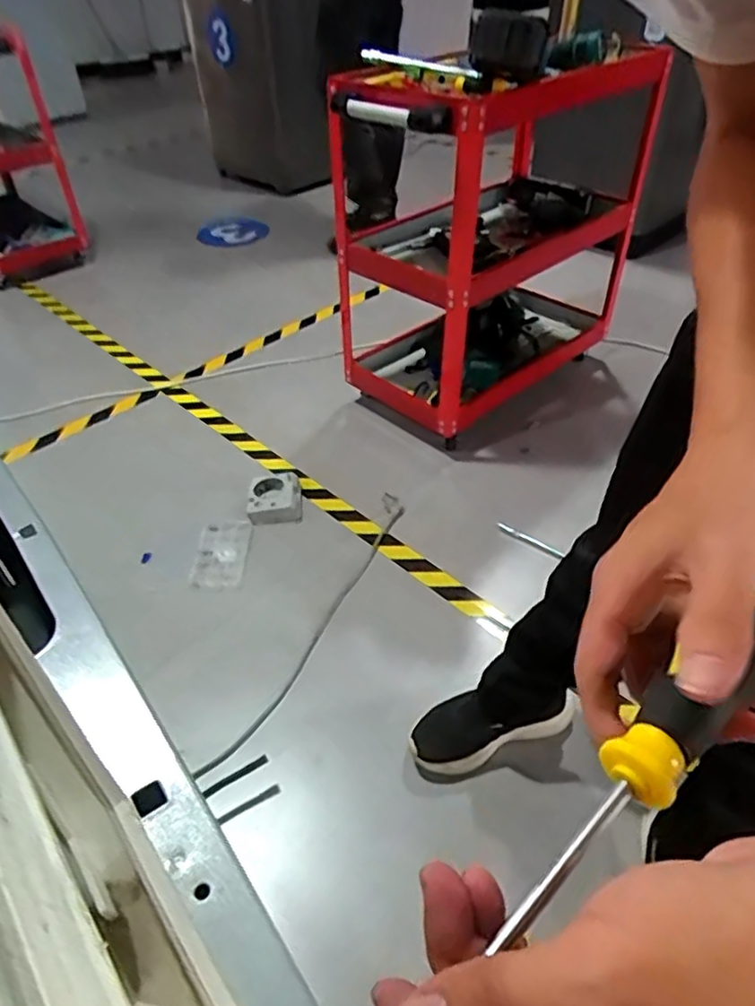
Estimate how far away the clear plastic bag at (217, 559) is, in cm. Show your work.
Endpoints: (229, 521), (212, 589)
True size ≈ 14.2 cm
Size in pixels = √((229 − 212)² + (589 − 521)²) = 70 px
Focal length ≈ 640 px
Distance = focal length × true size / size in pixels = 640 × 14.2 / 70 = 129.8 cm
